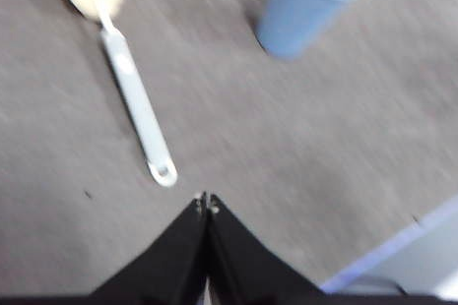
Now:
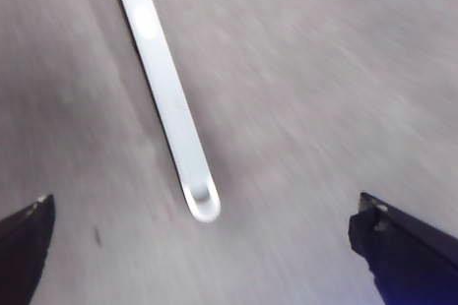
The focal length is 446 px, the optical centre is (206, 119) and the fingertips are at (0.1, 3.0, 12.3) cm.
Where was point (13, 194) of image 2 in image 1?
[27, 164]
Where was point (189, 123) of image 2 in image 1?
[154, 126]
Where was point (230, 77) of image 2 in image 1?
[183, 103]
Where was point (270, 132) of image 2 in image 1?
[210, 136]
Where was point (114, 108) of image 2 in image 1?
[100, 118]
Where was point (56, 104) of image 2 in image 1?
[59, 113]
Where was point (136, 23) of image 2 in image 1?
[118, 64]
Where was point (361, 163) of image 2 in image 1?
[276, 158]
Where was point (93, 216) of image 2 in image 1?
[85, 181]
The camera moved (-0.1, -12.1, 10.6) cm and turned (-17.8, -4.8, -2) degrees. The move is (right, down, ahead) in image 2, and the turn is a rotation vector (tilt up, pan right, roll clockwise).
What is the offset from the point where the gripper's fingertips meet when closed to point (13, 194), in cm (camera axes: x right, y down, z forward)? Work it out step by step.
Match in image 1: (27, 164)
Lens distortion: small
Corrected for the turn = (27, 164) rotated by (17.8, 4.8, 2) degrees = (67, 19)
Shift in y = 19 − 194 = -175 px
Pixels from centre = 19 − 119 = -100 px
Depth = (focal length × move down − pixels from centre × move ahead) ÷ shift = (446 × (-12.1) − (-100) × 10.6) ÷ (-175) = (-5396.6 − (-1060)) ÷ (-175) = -4336.6 ÷ (-175) = 24.8 cm
Right of the camera = (x − centre x) × depth ÷ focal length = (13 − 206) × 24.8 ÷ 446 = -10.7 cm
Down from the camera = (y − centre y) × depth ÷ focal length = (194 − 119) × 24.8 ÷ 446 = 4.2 cm
Offset = (right, down, depth) − fingertips = (-10.7, 4.2, 24.8) − (0.1, 3.0, 12.3) = (-10.8, 1.2, 12.5) cm
Between the fingers? no
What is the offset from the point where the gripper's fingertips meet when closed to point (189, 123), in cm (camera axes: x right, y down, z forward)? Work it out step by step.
Match in image 1: (154, 126)
Lens distortion: small
Corrected for the turn = (154, 126) rotated by (17.8, 4.8, 2) degrees = (193, -17)
Shift in y = -17 − 123 = -140 px
Pixels from centre = -17 − 119 = -136 px
Depth = (focal length × move down − pixels from centre × move ahead) ÷ shift = (446 × (-12.1) − (-136) × 10.6) ÷ (-140) = (-5396.6 − (-1441.6)) ÷ (-140) = -3955 ÷ (-140) = 28.2 cm
Right of the camera = (x − centre x) × depth ÷ focal length = (189 − 206) × 28.2 ÷ 446 = -1.1 cm
Down from the camera = (y − centre y) × depth ÷ focal length = (123 − 119) × 28.2 ÷ 446 = 0.3 cm
Offset = (right, down, depth) − fingertips = (-1.1, 0.3, 28.2) − (0.1, 3.0, 12.3) = (-1.2, -2.7, 15.9) cm
Between the fingers? no
